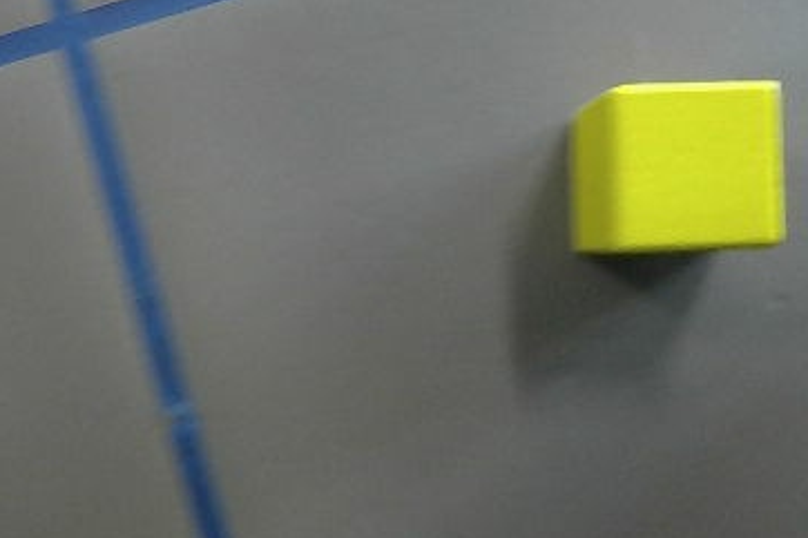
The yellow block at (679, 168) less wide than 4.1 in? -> yep
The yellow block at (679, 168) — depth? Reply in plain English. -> It's roughly 12.1 in from the lens.
